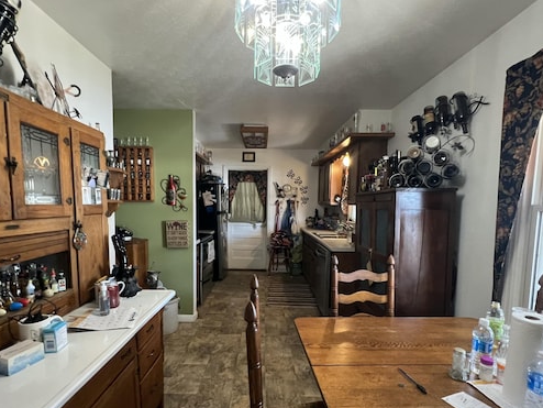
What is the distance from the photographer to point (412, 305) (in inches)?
93.1

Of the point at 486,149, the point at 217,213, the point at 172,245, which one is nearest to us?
the point at 486,149

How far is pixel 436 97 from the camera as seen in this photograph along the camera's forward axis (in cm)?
270

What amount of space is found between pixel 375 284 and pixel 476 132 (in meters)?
1.47

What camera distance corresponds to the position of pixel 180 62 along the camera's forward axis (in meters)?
2.35

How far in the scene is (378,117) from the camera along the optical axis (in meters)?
3.61

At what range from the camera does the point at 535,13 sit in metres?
1.79

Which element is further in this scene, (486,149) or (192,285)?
(192,285)

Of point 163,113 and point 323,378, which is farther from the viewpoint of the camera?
point 163,113

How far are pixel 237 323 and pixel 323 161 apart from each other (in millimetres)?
3117

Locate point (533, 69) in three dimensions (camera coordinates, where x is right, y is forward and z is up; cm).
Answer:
(145, 174, 73)

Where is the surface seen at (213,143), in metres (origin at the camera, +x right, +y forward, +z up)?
(-1.10, 5.42, 1.10)

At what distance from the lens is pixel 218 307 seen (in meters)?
3.83

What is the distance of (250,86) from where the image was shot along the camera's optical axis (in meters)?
2.82

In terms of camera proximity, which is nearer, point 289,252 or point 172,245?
point 172,245

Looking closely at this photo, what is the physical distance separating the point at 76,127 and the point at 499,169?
261cm

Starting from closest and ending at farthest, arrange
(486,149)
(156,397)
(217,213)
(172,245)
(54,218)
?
(54,218) < (156,397) < (486,149) < (172,245) < (217,213)

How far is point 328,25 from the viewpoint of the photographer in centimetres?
160

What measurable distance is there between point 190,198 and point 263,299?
1.93 meters

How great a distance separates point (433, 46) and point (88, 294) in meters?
2.86

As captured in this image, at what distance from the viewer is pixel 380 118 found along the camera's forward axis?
360 cm

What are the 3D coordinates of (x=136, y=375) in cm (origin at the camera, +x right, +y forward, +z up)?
(-72, 141, -91)

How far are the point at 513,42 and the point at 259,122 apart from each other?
106 inches
